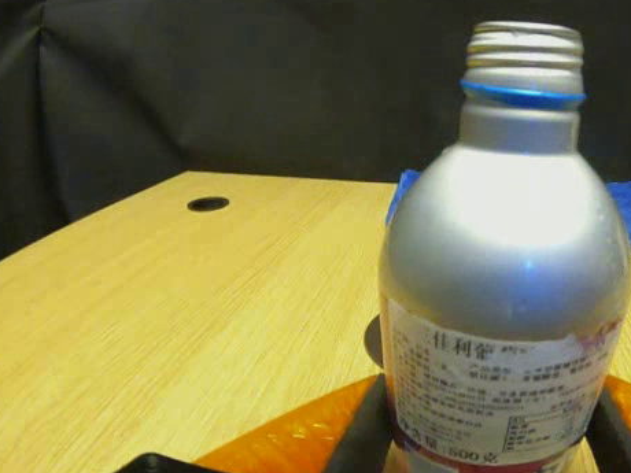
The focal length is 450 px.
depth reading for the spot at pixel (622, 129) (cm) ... 43.7
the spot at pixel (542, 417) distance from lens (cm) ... 8.5
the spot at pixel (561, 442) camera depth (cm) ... 9.2
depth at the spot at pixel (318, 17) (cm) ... 49.2
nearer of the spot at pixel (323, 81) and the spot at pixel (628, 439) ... spot at pixel (628, 439)
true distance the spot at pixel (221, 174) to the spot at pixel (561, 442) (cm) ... 64.5
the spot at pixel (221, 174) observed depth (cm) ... 67.8
